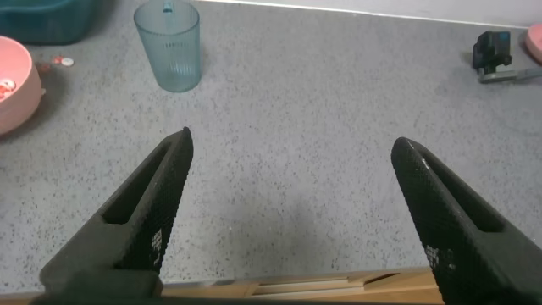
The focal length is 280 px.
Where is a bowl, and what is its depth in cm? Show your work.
Position in the image: (19, 104)
Opposite edges: (20, 44), (20, 124)
Apparent size = 124 - 44 = 80 px
Physical size ≈ 10.2 cm
Distance from the camera = focal length · physical size / apparent size = 280 · 10.2 / 80 = 35.7 cm
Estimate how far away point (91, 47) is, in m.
0.467
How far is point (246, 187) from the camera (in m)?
0.363
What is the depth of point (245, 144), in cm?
39.9
